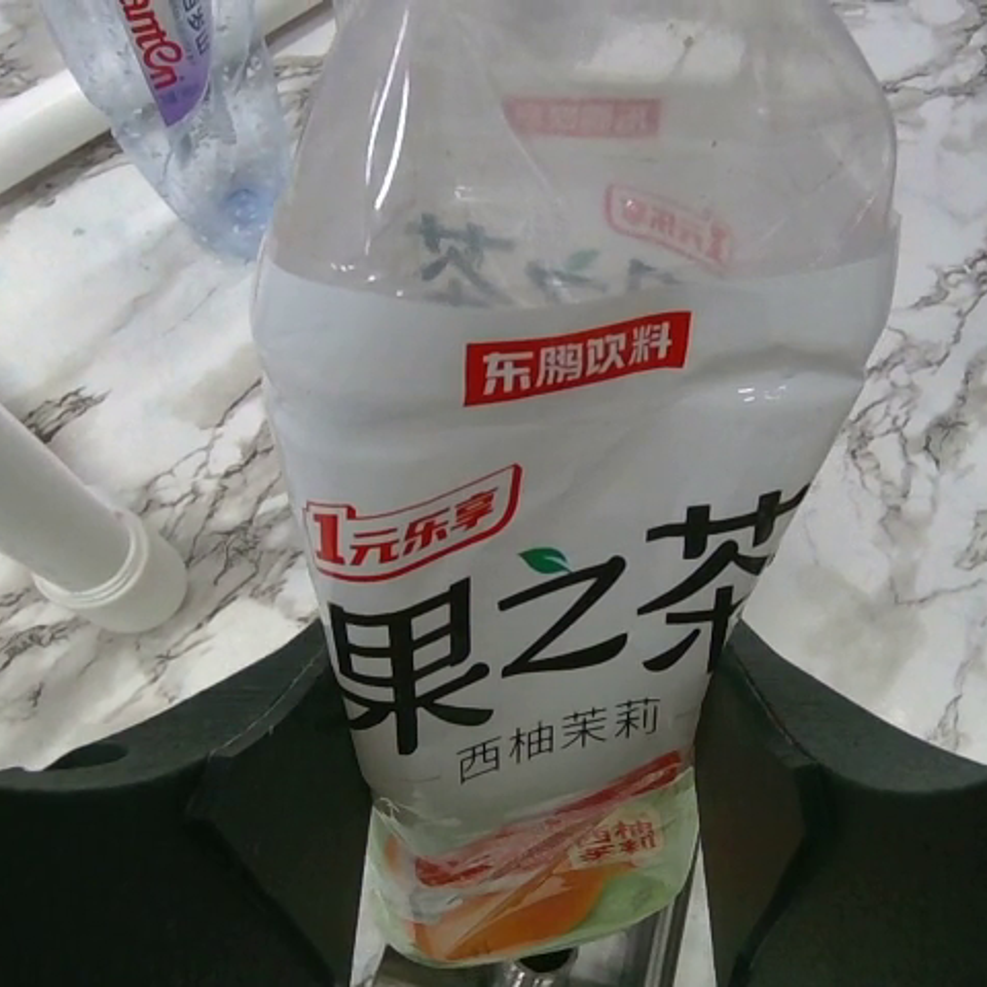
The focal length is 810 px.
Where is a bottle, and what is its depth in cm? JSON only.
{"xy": [173, 70], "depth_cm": 24.4}
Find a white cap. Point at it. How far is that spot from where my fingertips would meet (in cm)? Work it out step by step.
Where the fingertips would meet: at (539, 605), depth ~ 14.9 cm
White cap: at (138, 601), depth ~ 24.8 cm
Ahead = object depth - fingertip depth = 24.8 - 14.9 = 9.9 cm
Right of the fingertips ~ -12.9 cm
Down from the fingertips ~ 1.1 cm
Total distance = sqrt(ahead**2 + right**2 + down**2) = sqrt(9.9**2 + (-12.9)**2 + 1.1**2) = 16.3 cm
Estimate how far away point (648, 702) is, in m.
0.115
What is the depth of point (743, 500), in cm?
9.5
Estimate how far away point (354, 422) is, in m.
0.076
